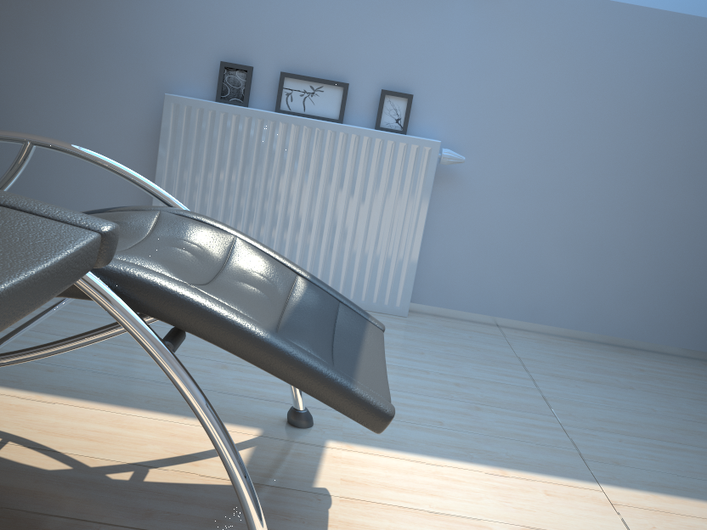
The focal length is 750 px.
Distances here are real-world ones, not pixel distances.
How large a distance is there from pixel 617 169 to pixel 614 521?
76.6 inches

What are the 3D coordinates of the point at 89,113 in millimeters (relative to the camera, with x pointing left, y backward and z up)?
(1173, -3354, 674)

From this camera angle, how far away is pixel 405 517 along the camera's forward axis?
1.70m

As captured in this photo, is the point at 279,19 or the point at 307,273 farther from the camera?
the point at 279,19

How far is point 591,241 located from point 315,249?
4.15ft

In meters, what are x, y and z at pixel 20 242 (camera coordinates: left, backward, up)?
(0.34, -0.77, 0.02)

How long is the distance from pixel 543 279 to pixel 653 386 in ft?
2.33

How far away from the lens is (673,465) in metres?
2.26

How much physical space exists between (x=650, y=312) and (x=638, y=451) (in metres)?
1.35

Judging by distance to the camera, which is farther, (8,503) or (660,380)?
(660,380)

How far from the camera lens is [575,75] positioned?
3308 mm

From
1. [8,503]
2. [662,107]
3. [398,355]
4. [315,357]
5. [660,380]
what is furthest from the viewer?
[662,107]

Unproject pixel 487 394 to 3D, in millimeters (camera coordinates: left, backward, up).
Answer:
(-461, -2592, -446)

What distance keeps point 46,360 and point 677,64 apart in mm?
2807

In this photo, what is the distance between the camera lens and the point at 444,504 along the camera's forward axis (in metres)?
1.79

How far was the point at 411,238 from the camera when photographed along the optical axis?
10.9 feet

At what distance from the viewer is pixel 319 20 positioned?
327 cm

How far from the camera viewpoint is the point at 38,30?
329cm

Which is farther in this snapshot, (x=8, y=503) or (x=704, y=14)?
(x=704, y=14)

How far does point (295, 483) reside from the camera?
1.77 metres

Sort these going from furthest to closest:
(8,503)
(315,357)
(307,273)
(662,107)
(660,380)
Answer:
(662,107), (660,380), (307,273), (8,503), (315,357)

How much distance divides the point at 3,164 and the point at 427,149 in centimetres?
190

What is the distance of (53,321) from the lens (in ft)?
8.42
